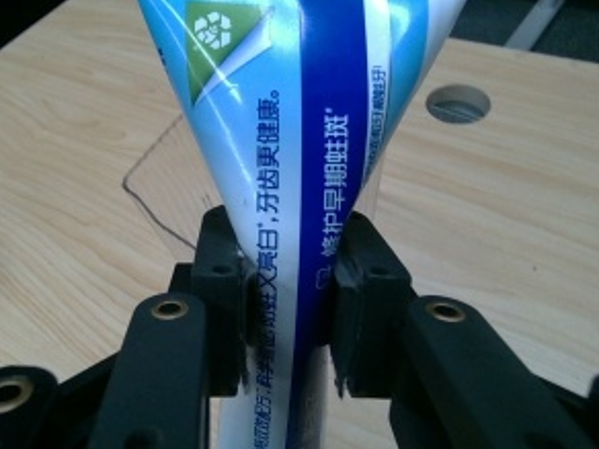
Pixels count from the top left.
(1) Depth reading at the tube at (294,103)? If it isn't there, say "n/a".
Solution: 74 mm.
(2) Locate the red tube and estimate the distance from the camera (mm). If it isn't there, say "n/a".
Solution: n/a
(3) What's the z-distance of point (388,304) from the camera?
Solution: 78 mm.
